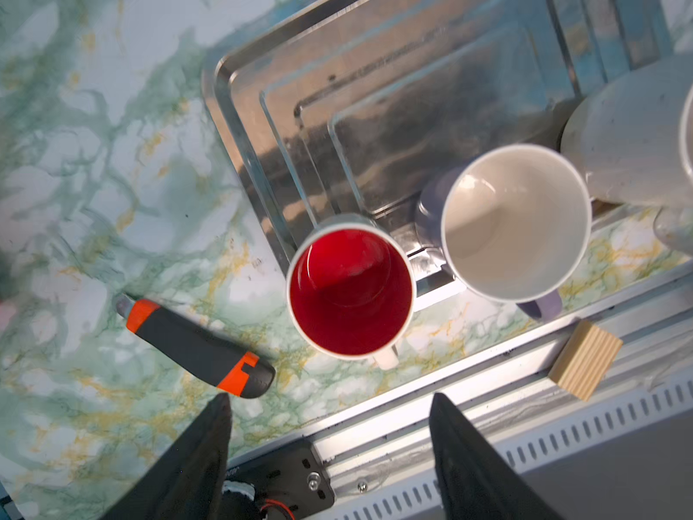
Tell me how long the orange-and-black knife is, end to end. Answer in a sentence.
In the real world, the longest dimension of the orange-and-black knife is about 16.6 cm.
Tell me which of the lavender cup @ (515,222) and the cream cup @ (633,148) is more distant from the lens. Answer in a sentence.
Of the lavender cup @ (515,222) and the cream cup @ (633,148), the one farther from the camera is the lavender cup.
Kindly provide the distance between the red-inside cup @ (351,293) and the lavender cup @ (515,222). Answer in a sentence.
A straight line from the red-inside cup @ (351,293) to the lavender cup @ (515,222) would be 14.2 cm long.
